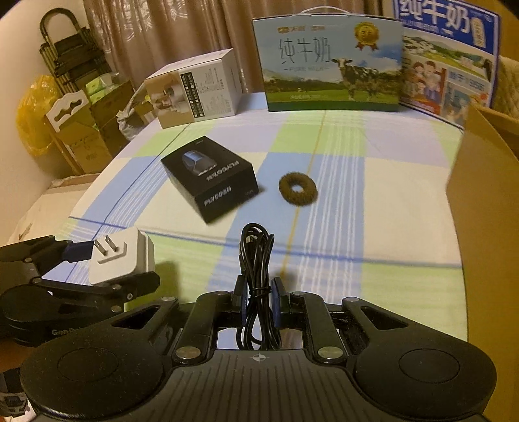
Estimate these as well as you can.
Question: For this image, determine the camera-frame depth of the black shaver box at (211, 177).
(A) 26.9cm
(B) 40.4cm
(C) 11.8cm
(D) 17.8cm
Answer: A

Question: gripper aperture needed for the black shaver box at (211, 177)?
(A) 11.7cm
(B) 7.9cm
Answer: B

